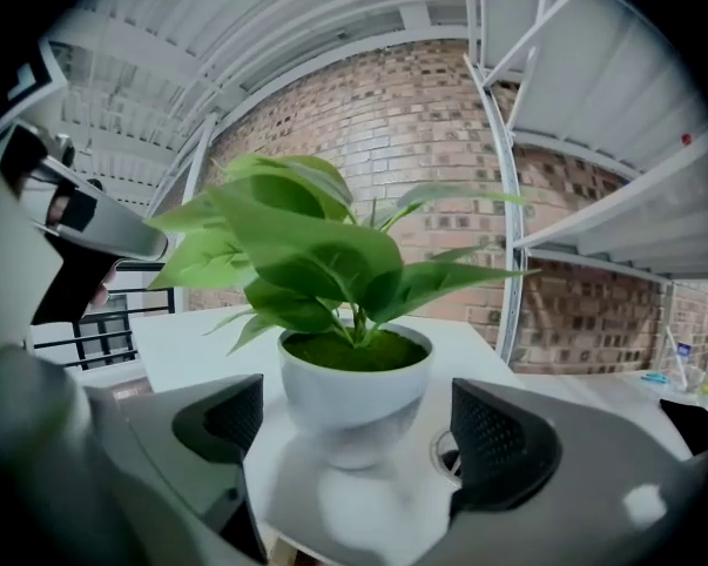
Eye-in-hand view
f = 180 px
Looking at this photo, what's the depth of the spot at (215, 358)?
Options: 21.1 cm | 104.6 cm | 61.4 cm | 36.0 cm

21.1 cm

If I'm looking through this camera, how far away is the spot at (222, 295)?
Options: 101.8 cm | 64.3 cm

101.8 cm

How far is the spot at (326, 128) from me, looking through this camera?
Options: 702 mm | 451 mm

702 mm

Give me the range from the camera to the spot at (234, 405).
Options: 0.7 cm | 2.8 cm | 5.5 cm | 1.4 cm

5.5 cm

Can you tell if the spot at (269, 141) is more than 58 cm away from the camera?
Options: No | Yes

Yes

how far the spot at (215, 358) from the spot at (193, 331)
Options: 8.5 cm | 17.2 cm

17.2 cm

